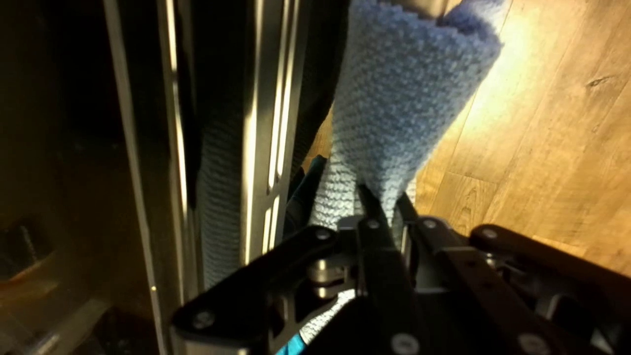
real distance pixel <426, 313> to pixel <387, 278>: 12 mm
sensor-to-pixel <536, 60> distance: 886 mm
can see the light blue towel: Yes
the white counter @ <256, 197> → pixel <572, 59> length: No white counter visible
